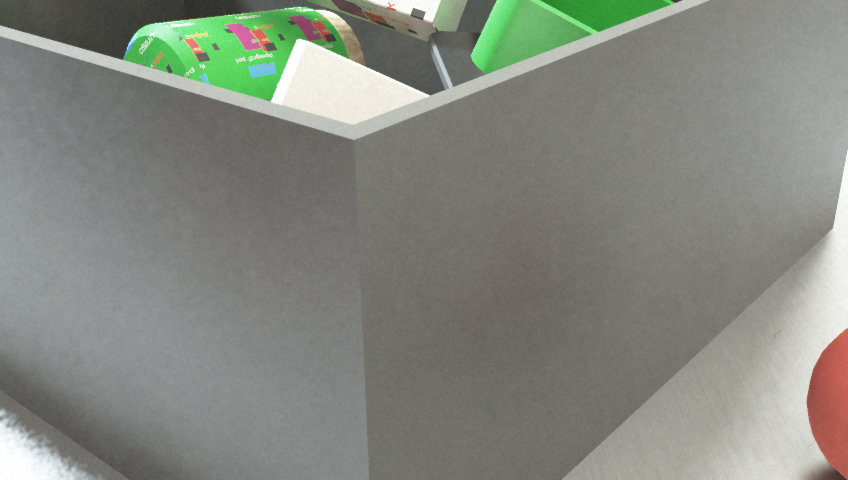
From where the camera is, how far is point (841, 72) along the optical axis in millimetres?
517

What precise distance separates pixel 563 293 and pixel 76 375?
191mm

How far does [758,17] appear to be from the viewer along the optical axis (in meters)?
0.41

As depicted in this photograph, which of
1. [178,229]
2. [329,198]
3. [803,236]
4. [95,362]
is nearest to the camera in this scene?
[329,198]

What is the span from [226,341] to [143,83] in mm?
82

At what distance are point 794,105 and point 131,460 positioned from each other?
33.9cm

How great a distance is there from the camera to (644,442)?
1.330ft

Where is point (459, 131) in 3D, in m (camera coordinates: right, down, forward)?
(0.010, -0.030, 0.270)

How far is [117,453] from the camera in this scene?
387 millimetres

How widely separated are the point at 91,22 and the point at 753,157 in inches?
23.40

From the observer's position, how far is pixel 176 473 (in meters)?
0.36

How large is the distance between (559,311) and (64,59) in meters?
0.18

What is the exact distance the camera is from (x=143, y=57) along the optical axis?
1.974 ft

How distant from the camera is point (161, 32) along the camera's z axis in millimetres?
588

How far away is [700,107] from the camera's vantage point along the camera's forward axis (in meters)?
0.39

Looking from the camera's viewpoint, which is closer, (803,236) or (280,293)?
(280,293)

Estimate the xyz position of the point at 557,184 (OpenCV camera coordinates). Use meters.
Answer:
(0.043, -0.018, 0.319)

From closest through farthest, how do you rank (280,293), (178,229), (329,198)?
(329,198), (280,293), (178,229)

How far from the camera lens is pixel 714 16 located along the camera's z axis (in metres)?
0.38

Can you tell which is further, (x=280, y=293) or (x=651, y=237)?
(x=651, y=237)

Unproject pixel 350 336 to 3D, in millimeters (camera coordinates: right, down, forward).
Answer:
(-20, 26, 265)

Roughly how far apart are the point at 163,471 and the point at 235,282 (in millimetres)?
111

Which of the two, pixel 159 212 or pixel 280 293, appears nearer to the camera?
pixel 280 293
